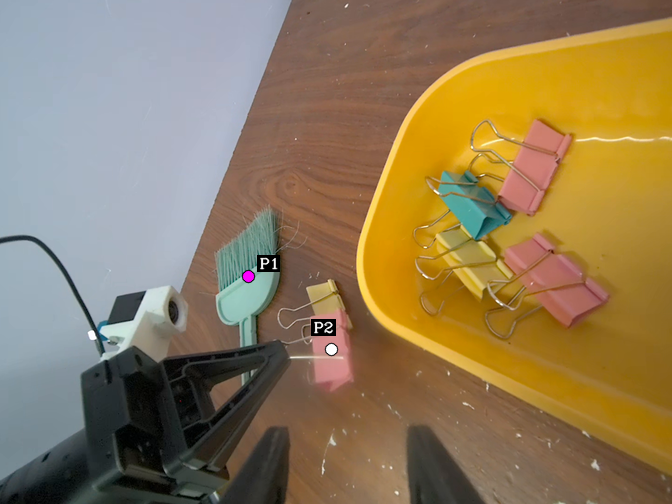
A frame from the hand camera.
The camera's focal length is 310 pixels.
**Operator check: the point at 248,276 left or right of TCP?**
left

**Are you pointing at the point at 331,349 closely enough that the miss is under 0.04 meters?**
nope

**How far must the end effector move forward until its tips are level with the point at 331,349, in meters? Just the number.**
0.146

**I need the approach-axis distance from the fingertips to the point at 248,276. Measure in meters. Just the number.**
0.286

